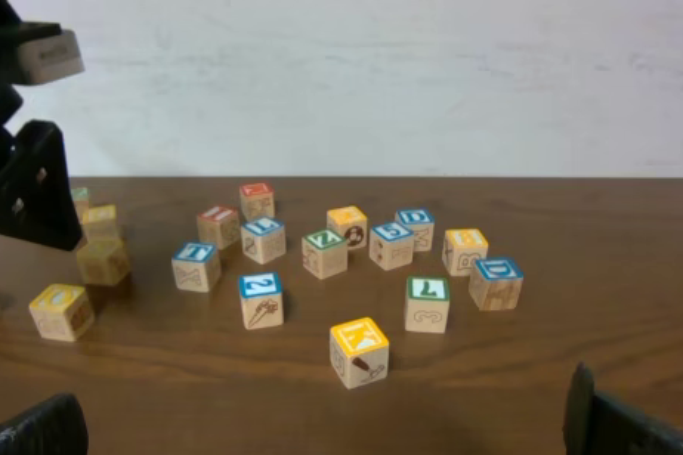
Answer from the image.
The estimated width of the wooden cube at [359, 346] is four centimetres.
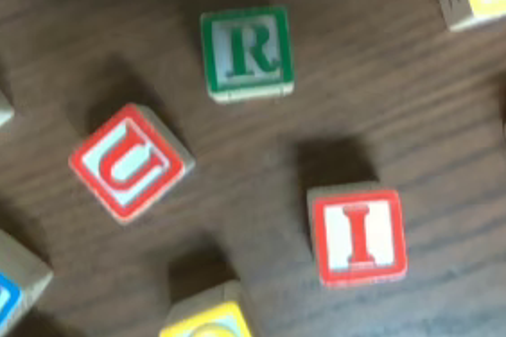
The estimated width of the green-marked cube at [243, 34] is three centimetres.
